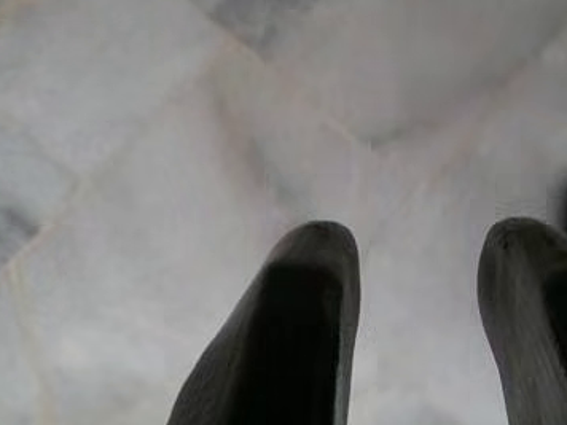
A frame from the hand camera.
The distance from the camera to the floor at (97, 56) is seventy-three centimetres.
The z-distance from the camera to point (166, 269) is seventy-two centimetres.
Point (389, 190) has a depth from the camera of sixty-four centimetres.
The estimated depth of point (10, 110) from the camera is seventy-seven centimetres.
